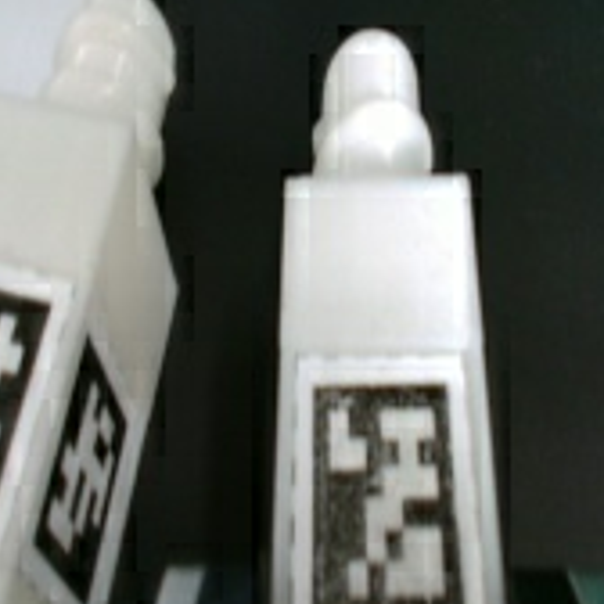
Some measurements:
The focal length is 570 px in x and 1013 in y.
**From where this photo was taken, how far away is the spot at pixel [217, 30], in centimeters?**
14.8cm

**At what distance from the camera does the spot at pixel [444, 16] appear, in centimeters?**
14.5cm

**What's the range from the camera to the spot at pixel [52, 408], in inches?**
3.3in

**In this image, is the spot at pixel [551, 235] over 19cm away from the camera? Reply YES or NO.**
NO

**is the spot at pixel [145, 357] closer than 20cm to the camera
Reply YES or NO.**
YES

